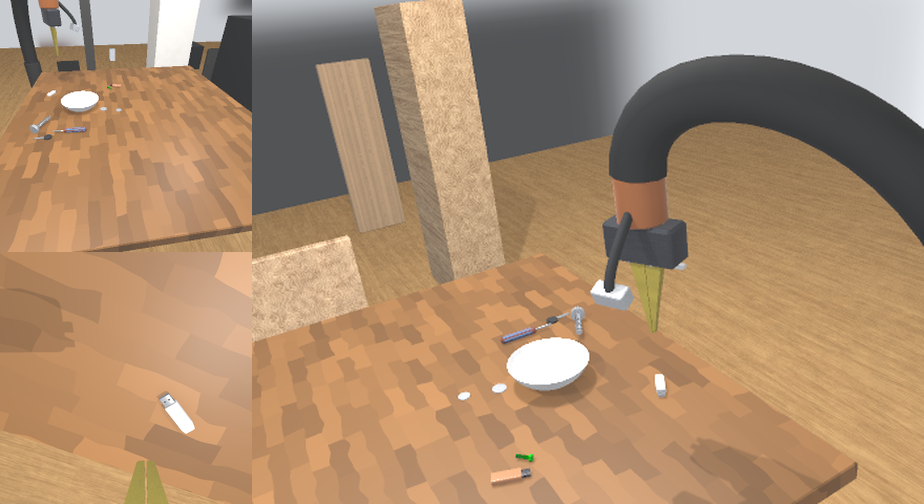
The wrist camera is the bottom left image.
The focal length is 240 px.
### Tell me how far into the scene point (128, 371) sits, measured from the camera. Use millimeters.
About 257 millimeters

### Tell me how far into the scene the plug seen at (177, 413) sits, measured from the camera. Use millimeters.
About 262 millimeters

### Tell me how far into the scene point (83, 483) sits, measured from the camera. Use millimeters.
About 1361 millimeters

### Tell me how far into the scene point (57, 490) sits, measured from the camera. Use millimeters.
About 1398 millimeters

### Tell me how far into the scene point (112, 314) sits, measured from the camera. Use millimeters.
About 235 millimeters

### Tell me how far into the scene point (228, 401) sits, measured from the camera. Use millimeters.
About 261 millimeters

